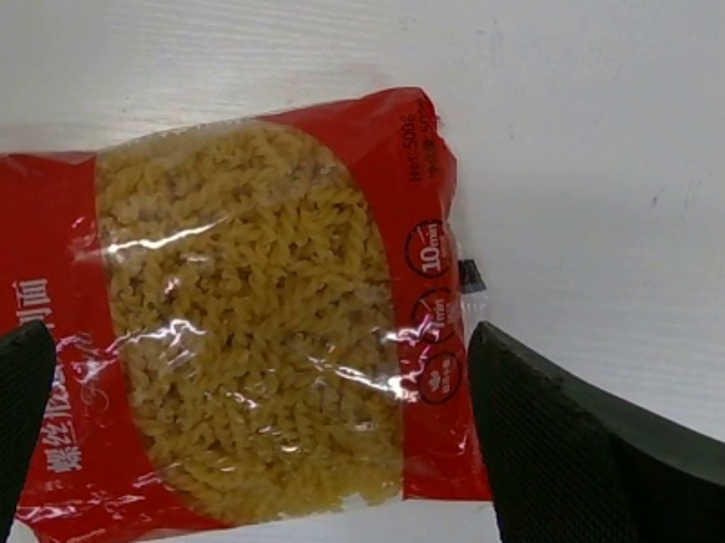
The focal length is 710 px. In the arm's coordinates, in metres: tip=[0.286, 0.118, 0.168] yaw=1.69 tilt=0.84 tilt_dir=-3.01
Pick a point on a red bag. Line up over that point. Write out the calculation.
Red bag: at (241, 283)
Spot straight below the gripper: (273, 286)
Error right in the image ≈ -0.011 m
Error up in the image ≈ 0.001 m
Image right, in the arm's axes = (cos(yaw), sin(yaw)) = (cos(1.69), sin(1.69)) = (-0.119, 0.993)
Image up, in the arm's axes = (-sin(yaw), cos(yaw)) = (-0.993, -0.119)
Move = error right × image right + error up × image up = -0.011 × (-0.119, 0.993) + 0.001 × (-0.993, -0.119) = (0.000, -0.011) m
Goal = tip + move = (0.286, 0.118) + (0.000, -0.011) = (0.286, 0.107) m
Distance to move = √(0.000² + (-0.011)²) = 0.011 m
Lined up before moving (within 0.02 m)? 0.011 < 0.02, so yes
